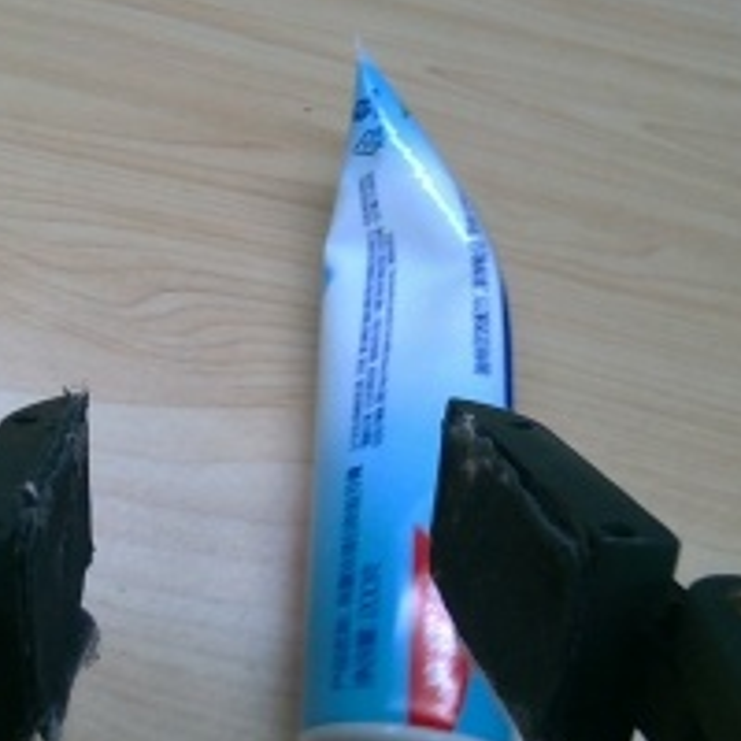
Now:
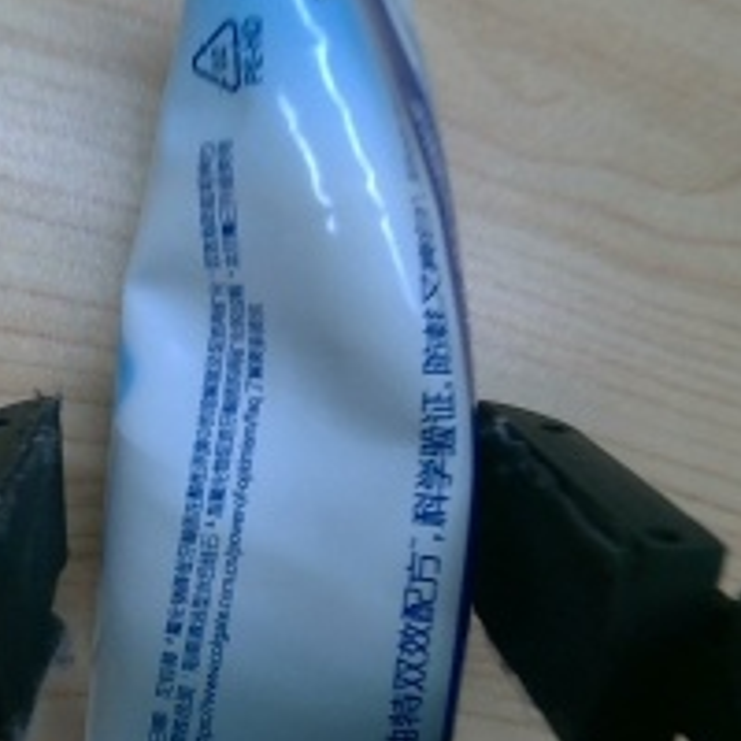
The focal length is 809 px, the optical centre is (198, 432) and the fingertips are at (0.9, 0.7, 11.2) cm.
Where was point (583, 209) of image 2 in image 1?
[560, 261]
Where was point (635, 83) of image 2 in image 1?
[578, 212]
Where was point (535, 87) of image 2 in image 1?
[522, 212]
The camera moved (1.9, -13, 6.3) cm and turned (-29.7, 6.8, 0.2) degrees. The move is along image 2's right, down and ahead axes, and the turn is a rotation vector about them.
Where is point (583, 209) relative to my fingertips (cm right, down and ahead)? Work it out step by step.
Same point in image 1: (560, 261)
Lens distortion: small
Without the rotation = (560, 261) rotated by (29.7, -6.8, -0.2) degrees = (535, -262)
Parallax in y = -262 - 209 = -471 px
Pixels from centre = -262 - 432 = -694 px
Depth = (focal length * move down - pixels from centre * move ahead) / parallax = (809 * (-13) - (-694) * 6.3) / (-471) = (-10517 - (-4372.2)) / (-471) = -6144.8 / (-471) = 13.0 cm
Right of the camera = (x - centre x) * depth / focal length = (583 - 198) * 13.0 / 809 = 6.2 cm
Down from the camera = (y - centre y) * depth / focal length = (209 - 432) * 13.0 / 809 = -3.6 cm
From the fingertips = (right, down, depth) - fingertips = (6.2, -3.6, 13.0) - (0.9, 0.7, 11.2) = (5.3, -4.3, 1.8) cm
Between the fingers? no
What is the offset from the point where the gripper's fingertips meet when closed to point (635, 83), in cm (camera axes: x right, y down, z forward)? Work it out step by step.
Same point in image 1: (578, 212)
Lens distortion: small
Without the rotation = (578, 212) rotated by (29.7, -6.8, -0.2) degrees = (571, -342)
Parallax in y = -342 - 83 = -425 px
Pixels from centre = -342 - 432 = -774 px
Depth = (focal length * move down - pixels from centre * move ahead) / parallax = (809 * (-13) - (-774) * 6.3) / (-425) = (-10517 - (-4876.2)) / (-425) = -5640.8 / (-425) = 13.3 cm
Right of the camera = (x - centre x) * depth / focal length = (635 - 198) * 13.3 / 809 = 7.2 cm
Down from the camera = (y - centre y) * depth / focal length = (83 - 432) * 13.3 / 809 = -5.7 cm
From the fingertips = (right, down, depth) - fingertips = (7.2, -5.7, 13.3) - (0.9, 0.7, 11.2) = (6.3, -6.4, 2.1) cm
Between the fingers? no
